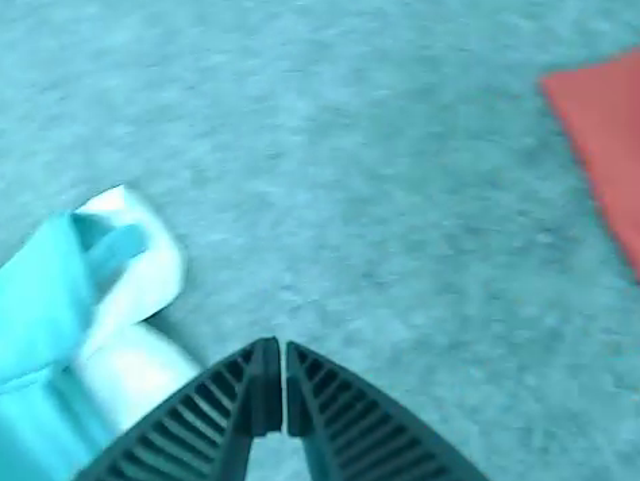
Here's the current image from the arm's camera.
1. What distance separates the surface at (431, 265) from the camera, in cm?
about 27.9 centimeters
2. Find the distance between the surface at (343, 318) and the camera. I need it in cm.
about 28.2 centimeters
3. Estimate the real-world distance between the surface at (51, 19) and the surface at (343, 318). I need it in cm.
about 19.9 centimeters
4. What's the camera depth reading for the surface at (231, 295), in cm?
about 28.7 centimeters
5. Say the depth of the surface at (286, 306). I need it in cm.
about 28.5 centimeters
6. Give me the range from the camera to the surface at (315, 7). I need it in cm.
about 28.6 centimeters
